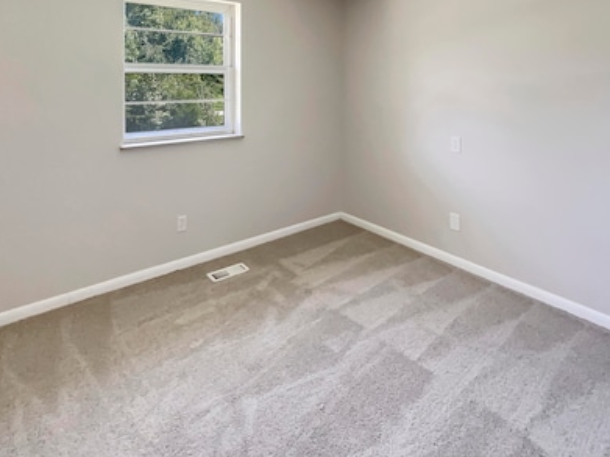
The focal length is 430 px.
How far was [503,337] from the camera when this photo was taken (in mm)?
2421

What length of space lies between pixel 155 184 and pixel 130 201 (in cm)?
20

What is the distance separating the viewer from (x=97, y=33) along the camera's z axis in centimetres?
254

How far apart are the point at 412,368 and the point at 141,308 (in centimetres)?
165

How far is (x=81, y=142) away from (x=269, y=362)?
173 cm

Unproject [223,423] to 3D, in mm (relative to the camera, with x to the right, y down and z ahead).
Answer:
(-332, 792, 1878)

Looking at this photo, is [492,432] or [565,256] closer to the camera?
[492,432]

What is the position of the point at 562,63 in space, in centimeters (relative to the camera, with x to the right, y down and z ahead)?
(151, -98, 241)

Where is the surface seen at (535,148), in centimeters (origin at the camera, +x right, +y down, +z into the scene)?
(146, -51, 265)

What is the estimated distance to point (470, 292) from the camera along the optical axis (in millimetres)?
2901

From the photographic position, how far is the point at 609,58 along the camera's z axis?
221cm

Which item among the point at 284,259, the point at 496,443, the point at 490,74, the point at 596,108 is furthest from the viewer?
the point at 284,259

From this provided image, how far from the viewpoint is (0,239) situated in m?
2.48

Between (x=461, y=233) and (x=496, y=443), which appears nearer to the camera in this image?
(x=496, y=443)

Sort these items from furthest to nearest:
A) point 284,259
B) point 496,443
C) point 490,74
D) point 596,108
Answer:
point 284,259, point 490,74, point 596,108, point 496,443

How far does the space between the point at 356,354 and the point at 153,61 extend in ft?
7.63

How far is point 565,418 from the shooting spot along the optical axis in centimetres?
187

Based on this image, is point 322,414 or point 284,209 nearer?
point 322,414

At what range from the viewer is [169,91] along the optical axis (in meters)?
3.05

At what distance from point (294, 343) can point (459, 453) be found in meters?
0.97

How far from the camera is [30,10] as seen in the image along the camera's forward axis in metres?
2.29

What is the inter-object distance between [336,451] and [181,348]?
102cm

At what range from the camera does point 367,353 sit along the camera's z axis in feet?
7.57
